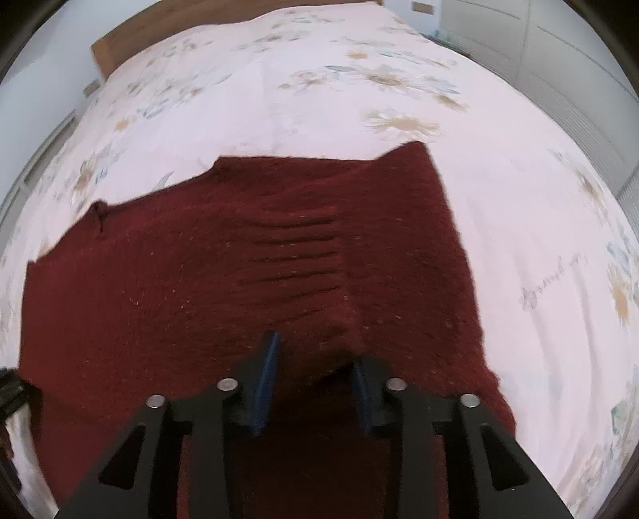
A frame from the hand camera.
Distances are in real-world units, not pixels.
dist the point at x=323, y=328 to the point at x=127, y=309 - 135 millimeters
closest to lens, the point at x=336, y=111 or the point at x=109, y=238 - the point at x=109, y=238
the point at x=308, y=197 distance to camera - 165 millimeters
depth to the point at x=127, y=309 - 135 millimeters
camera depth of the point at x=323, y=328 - 118 millimeters
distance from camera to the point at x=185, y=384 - 113 millimeters
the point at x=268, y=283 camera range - 135 millimeters
